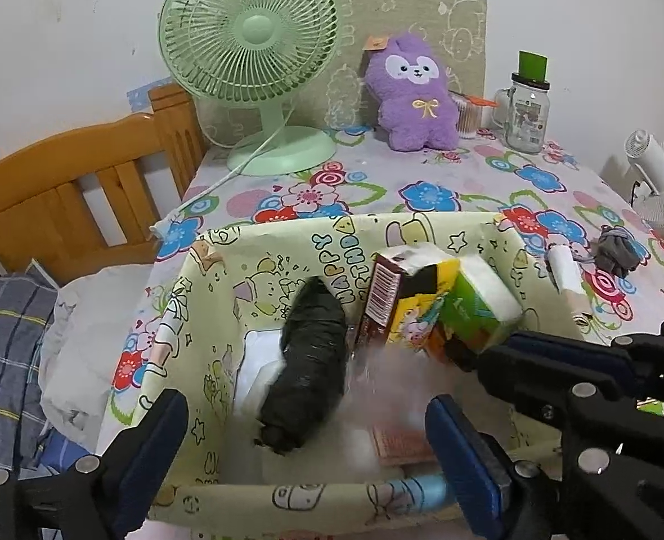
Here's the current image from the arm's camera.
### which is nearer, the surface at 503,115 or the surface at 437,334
The surface at 437,334.

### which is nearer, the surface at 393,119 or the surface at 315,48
The surface at 315,48.

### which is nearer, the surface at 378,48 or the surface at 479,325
The surface at 479,325.

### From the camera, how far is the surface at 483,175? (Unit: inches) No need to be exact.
18 in.

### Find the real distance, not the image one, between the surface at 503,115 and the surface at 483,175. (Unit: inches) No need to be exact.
8 in.

